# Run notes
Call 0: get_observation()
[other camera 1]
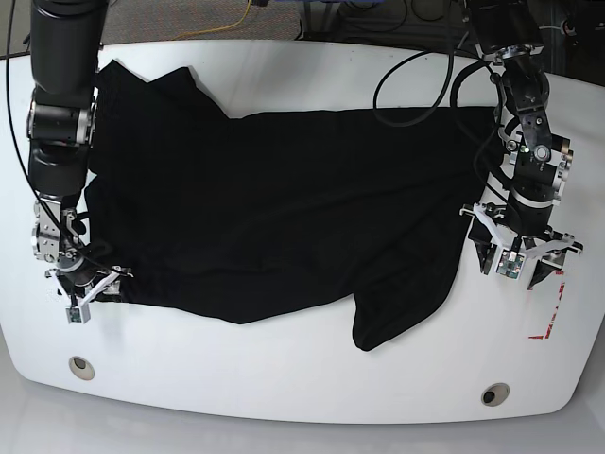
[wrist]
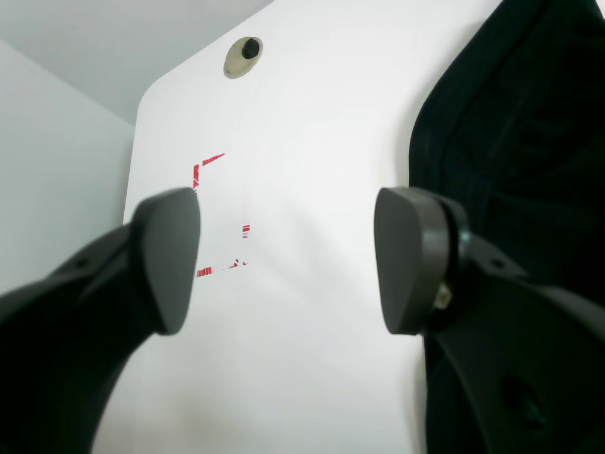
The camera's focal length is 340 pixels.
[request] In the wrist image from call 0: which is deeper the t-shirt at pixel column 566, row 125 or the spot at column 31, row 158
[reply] the spot at column 31, row 158
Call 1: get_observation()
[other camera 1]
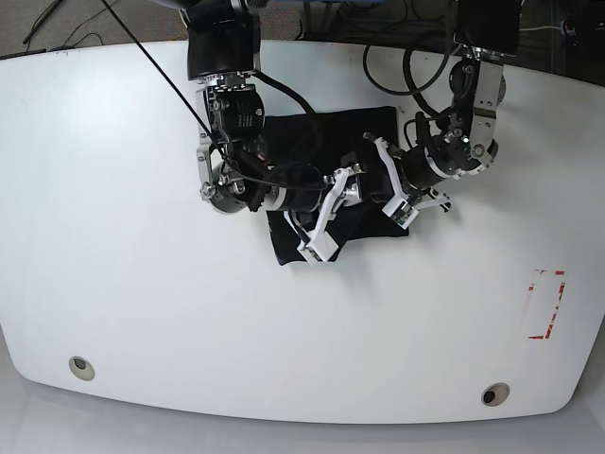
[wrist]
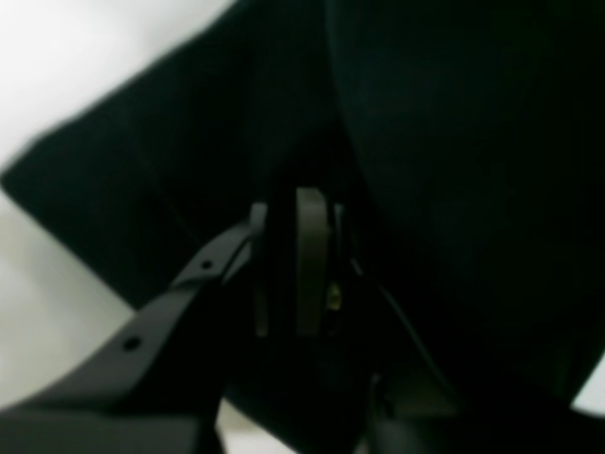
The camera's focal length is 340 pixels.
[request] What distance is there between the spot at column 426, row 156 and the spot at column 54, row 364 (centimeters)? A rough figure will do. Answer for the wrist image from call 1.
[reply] 16 centimetres
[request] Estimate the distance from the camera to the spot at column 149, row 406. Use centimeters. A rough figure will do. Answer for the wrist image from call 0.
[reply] 35 centimetres
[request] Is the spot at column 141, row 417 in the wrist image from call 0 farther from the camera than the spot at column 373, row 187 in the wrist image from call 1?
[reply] yes
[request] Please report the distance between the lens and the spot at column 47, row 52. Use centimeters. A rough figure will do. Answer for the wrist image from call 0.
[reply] 62 centimetres
